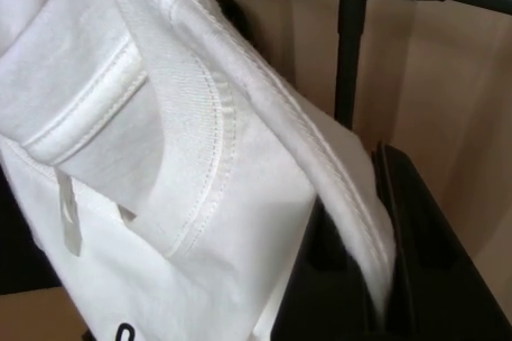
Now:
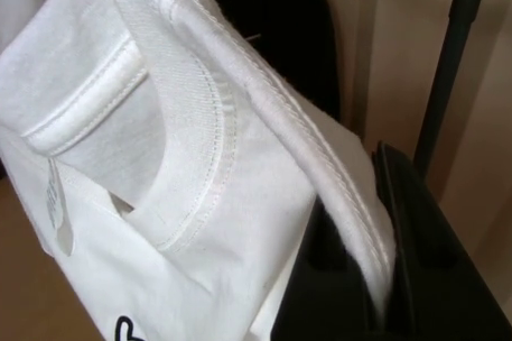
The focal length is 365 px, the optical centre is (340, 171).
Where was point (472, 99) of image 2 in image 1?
[397, 101]
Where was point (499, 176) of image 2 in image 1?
[432, 173]
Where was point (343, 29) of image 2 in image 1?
[264, 40]
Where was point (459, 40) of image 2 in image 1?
[357, 52]
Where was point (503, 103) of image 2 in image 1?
[426, 103]
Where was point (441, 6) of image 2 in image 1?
hidden
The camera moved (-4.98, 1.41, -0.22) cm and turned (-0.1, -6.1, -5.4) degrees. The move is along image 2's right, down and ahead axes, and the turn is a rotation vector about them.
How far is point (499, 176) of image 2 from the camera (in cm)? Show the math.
Match in image 1: (432, 173)
Lens distortion: small
Without the rotation = (432, 173) rotated by (0.1, 6.1, 5.4) degrees = (474, 183)
Disparity in x = 474 - 499 = -25 px
Pixels from centre = 474 - 340 = 134 px
Depth = (focal length · move right - pixels from centre · move ahead) / disparity = (365 · (-4.98) - 134 · (-0.22)) / (-25) = (-1817.7 - (-29.48)) / (-25) = -1788.22 / (-25) = 71.5 cm
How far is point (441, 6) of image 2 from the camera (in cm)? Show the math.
Match in image 1: hidden, so can't triangulate
Depth by eye ≈ 54.1 cm
